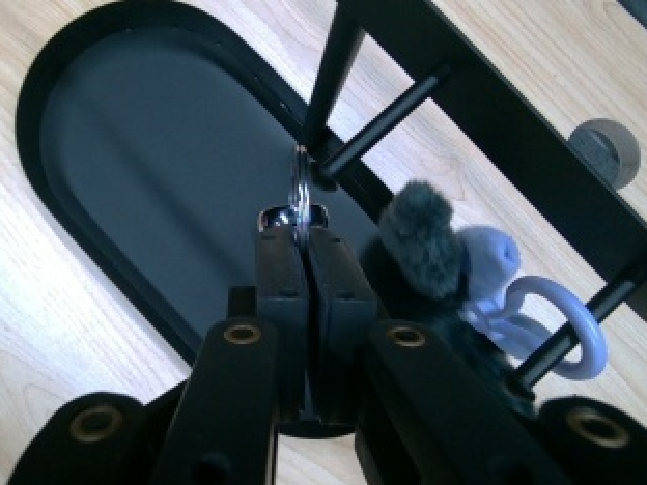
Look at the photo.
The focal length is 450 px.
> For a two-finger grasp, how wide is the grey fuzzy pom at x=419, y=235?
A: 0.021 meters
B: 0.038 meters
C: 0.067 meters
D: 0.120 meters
A
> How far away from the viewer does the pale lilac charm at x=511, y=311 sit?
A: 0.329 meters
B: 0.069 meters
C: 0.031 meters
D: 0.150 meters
D
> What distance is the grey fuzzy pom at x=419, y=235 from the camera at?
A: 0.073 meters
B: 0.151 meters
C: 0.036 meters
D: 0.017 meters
B
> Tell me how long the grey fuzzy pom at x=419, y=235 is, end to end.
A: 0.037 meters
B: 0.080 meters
A
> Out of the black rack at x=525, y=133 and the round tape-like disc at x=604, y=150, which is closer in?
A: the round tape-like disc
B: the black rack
B
